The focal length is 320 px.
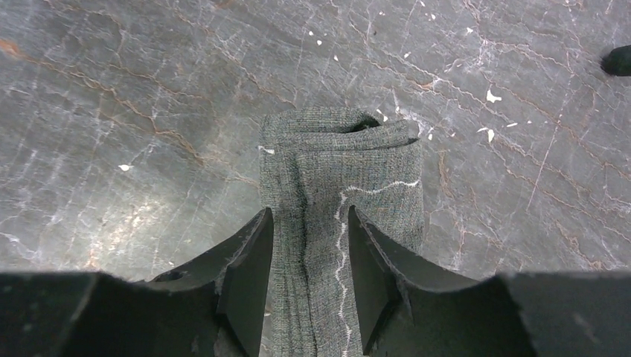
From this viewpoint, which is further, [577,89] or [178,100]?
[577,89]

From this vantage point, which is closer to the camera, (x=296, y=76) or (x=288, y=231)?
(x=288, y=231)

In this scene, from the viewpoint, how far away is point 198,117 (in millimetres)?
181

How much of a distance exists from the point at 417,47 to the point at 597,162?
0.149 metres

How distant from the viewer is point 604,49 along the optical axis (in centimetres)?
22.3

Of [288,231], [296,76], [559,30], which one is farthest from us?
[559,30]

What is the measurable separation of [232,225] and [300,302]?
57 millimetres

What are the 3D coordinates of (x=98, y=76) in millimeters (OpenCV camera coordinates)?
(-118, -56, 175)

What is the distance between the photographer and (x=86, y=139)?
0.566 ft

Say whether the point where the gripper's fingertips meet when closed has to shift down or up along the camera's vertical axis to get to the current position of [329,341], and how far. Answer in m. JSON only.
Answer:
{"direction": "down", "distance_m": 0.069}

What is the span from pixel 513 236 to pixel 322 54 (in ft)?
0.551

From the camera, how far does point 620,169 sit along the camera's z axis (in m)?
0.222

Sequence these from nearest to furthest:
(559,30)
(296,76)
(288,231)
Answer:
(288,231), (296,76), (559,30)

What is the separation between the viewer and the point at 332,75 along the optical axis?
19.4 cm

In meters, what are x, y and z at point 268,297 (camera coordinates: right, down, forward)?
(-0.024, 0.063, 0.171)

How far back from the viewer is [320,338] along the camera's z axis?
169mm

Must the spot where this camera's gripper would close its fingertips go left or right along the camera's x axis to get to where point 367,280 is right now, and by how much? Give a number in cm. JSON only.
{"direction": "right", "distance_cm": 1.7}

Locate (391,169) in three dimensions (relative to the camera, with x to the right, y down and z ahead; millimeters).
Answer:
(38, -5, 158)

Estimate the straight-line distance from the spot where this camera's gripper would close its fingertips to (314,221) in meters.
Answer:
0.012

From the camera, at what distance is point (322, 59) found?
193 mm

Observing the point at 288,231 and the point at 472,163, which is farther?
the point at 472,163

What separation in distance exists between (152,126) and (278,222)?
3.52 inches

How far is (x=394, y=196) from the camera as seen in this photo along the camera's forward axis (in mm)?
164

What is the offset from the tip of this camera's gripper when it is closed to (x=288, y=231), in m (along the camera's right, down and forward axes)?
(-0.011, 0.009, 0.012)

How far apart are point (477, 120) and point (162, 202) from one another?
19.8 cm

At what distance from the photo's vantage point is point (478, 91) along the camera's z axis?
208mm

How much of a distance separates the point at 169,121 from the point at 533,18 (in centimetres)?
24.5
